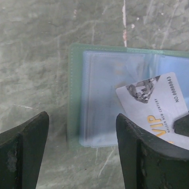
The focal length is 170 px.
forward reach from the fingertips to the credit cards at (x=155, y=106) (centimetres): 1
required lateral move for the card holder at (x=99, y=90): right
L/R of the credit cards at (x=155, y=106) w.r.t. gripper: right
